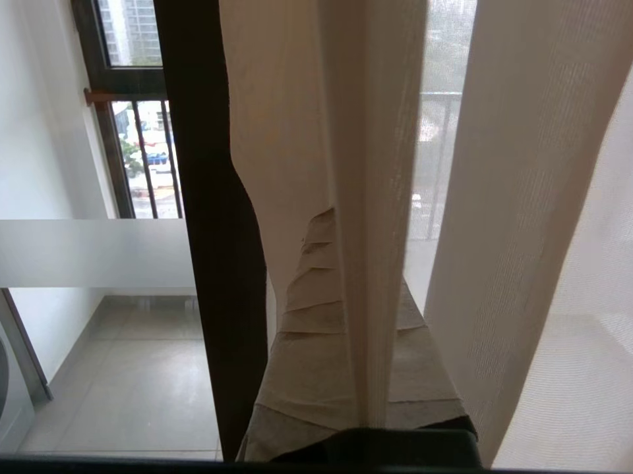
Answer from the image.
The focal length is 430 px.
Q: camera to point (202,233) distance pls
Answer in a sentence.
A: The depth is 0.297 metres.
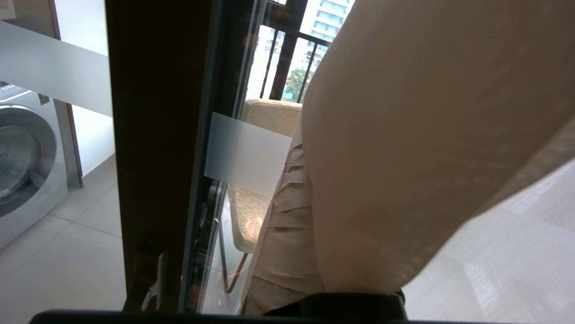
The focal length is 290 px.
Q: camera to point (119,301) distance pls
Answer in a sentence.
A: The depth is 1.257 metres.
